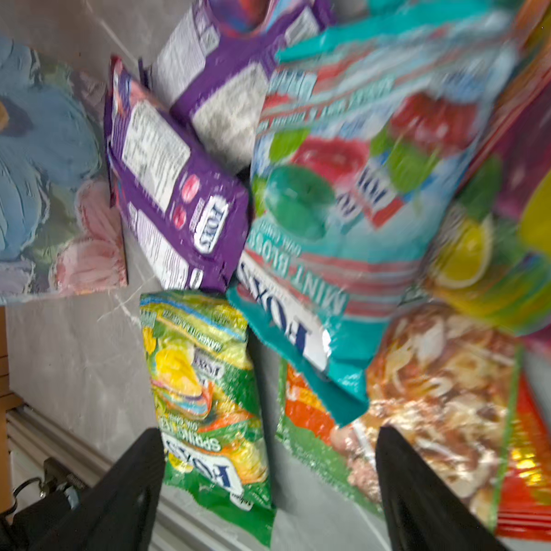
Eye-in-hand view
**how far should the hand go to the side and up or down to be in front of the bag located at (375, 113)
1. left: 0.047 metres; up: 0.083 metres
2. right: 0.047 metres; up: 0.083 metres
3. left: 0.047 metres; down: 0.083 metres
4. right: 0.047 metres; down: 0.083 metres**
2

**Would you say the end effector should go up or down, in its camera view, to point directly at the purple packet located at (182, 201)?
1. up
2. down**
1

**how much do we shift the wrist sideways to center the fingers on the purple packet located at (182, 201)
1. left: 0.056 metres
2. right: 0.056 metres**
1

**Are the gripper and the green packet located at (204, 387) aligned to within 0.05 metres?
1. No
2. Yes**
1

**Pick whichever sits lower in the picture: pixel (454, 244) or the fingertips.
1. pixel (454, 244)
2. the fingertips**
2

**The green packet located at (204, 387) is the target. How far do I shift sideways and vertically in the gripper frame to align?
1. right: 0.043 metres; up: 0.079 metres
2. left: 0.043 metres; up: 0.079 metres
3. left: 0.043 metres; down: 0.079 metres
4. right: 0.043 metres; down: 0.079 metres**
3

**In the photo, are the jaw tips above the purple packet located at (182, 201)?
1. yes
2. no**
2

